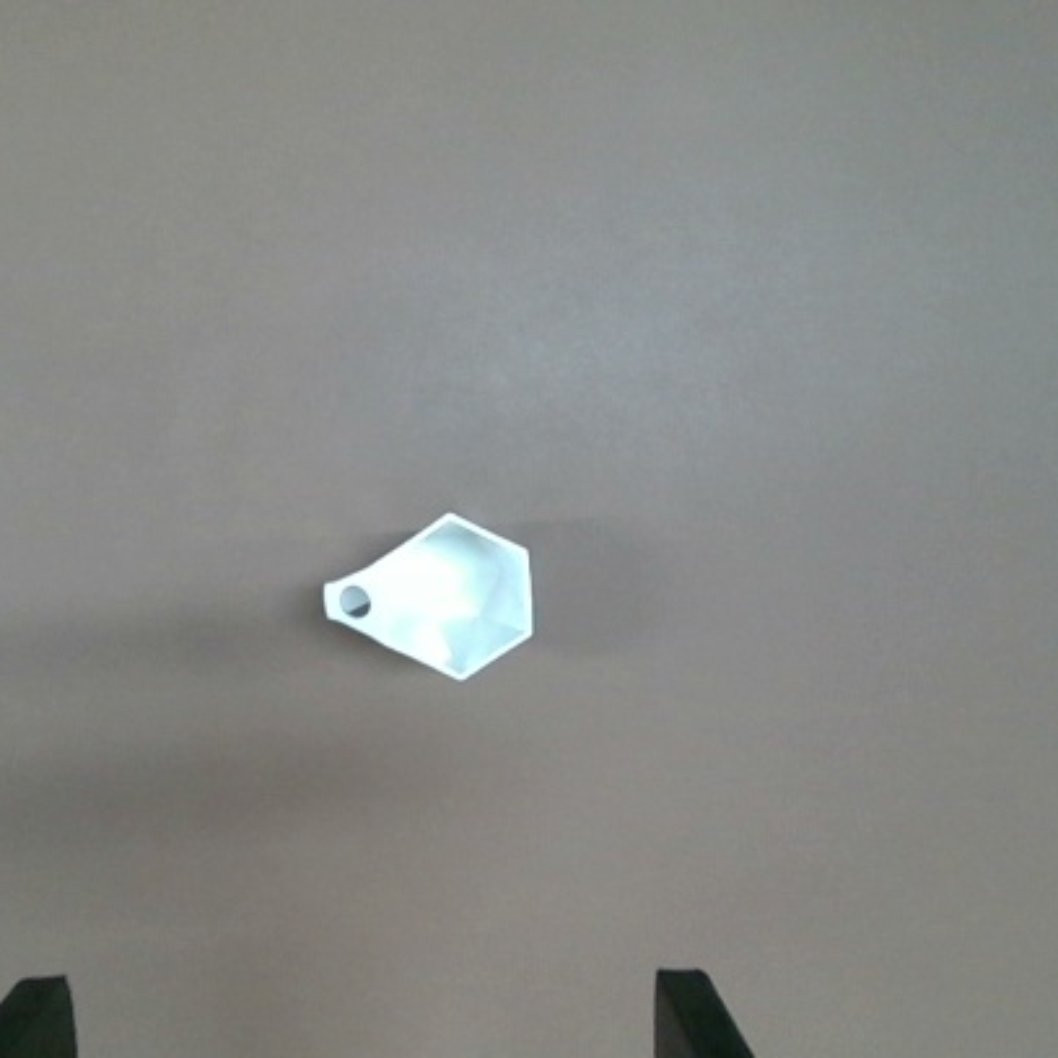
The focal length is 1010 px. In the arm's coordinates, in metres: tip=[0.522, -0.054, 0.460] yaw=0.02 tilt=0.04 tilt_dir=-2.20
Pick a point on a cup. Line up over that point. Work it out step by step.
Cup: pixel (439, 595)
Spot straight below the gripper: (425, 615)
Offset right in the image ≈ 0.008 m
Offset up in the image ≈ 0.012 m
Image right, in the arm's axes = (cos(yaw), sin(yaw)) = (cos(0.02), sin(0.02)) = (1.000, 0.020)
Image up, in the arm's axes = (-sin(yaw), cos(yaw)) = (-0.020, 1.000)
Move = offset right × image right + offset up × image up = 0.008 × (1.000, 0.020) + 0.012 × (-0.020, 1.000) = (0.008, 0.012) m
Target = tip + move = (0.522, -0.054) + (0.008, 0.012) = (0.530, -0.042) m
Distance to move = √(0.008² + 0.012²) = 0.014 m
Lined up already (within 0.02 m)? 0.014 < 0.02, so yes
